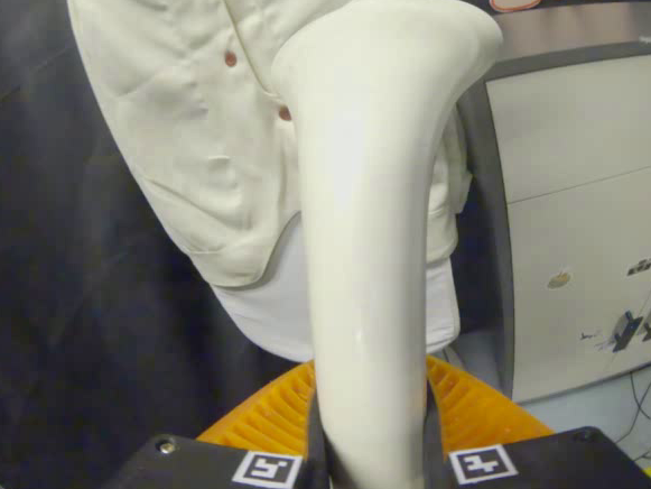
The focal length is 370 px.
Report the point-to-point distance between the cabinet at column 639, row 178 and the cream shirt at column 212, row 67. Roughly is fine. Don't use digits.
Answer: four hundred sixty millimetres
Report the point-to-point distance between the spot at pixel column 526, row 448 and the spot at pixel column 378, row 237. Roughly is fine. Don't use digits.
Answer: seventy-four millimetres
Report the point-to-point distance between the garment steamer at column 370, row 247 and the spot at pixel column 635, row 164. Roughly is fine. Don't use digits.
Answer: three hundred fifty-one millimetres
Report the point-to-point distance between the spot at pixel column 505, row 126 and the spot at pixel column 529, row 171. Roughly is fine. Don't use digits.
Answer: sixty millimetres
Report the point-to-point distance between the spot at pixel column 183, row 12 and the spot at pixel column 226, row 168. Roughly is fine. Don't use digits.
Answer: one hundred ninety-nine millimetres
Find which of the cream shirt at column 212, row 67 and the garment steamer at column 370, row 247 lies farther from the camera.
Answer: the cream shirt
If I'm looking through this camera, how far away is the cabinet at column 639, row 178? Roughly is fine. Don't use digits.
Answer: two hundred seventy-five millimetres
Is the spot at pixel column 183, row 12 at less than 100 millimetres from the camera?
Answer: no
